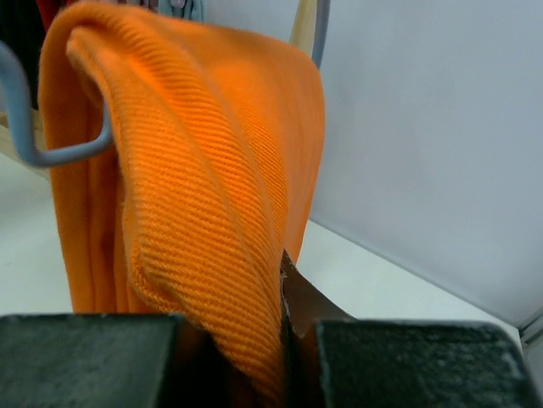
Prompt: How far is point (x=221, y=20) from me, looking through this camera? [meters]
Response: 0.641 m

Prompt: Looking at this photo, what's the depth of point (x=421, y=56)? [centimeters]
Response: 53.2 cm

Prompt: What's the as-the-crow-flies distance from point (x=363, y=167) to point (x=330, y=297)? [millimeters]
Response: 263 mm

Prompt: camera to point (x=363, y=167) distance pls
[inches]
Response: 25.8 in

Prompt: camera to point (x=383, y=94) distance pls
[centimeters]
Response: 58.2 cm

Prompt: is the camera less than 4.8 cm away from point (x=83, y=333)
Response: yes

